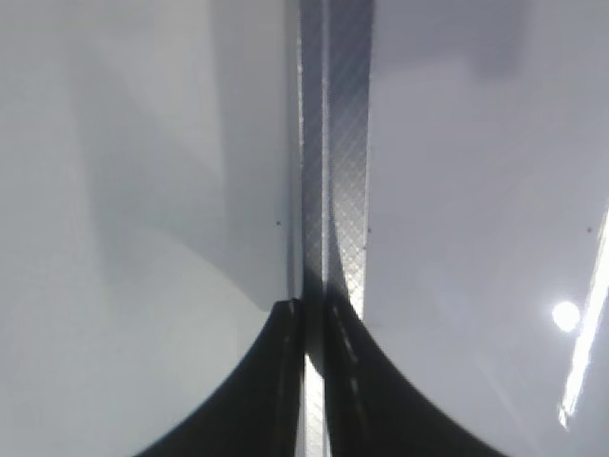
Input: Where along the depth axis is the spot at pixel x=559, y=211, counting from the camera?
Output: I'd say 11 centimetres.
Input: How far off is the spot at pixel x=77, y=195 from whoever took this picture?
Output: Close to 10 centimetres.
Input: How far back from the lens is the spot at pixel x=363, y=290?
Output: Approximately 11 centimetres.
